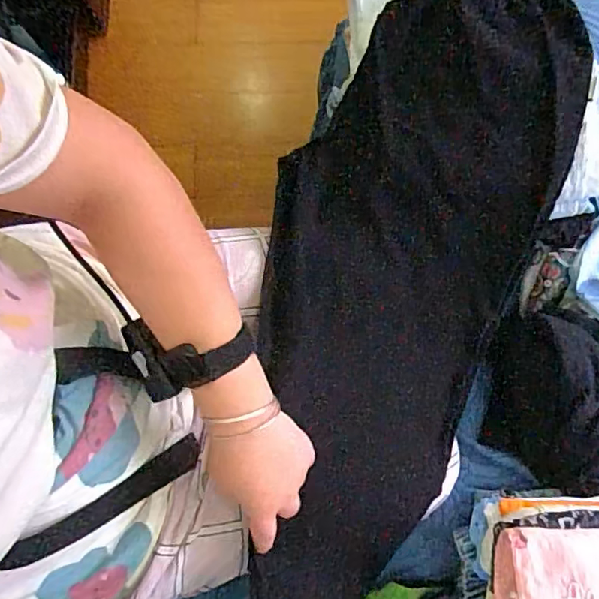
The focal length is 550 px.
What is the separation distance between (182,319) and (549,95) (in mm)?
445

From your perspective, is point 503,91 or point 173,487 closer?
point 173,487

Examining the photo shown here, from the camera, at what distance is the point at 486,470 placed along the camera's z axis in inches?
25.87

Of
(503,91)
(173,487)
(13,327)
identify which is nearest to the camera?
(13,327)

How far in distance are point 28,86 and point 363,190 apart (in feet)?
1.200

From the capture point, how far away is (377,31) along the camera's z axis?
62.3 cm

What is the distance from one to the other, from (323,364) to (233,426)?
0.193 meters

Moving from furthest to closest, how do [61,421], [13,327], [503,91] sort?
[503,91]
[61,421]
[13,327]

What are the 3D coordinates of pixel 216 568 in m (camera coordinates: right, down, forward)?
(-0.078, 0.258, 0.521)

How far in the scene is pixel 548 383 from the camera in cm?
58.3

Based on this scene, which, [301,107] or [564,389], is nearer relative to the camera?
[564,389]

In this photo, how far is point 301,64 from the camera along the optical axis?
1346mm

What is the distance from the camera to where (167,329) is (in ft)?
1.316

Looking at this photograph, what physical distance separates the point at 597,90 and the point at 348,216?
29.6 cm

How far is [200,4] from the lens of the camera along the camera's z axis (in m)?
1.330

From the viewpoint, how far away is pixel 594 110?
22.31 inches

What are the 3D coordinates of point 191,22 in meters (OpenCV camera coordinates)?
(-0.250, -0.647, 1.353)

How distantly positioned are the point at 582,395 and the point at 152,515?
1.493 feet

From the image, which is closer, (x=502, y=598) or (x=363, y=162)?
(x=502, y=598)

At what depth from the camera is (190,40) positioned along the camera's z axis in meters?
1.365

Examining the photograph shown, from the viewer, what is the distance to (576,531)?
501 mm

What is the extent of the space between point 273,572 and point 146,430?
0.752ft

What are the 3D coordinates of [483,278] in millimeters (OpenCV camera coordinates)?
(201, -22, 584)
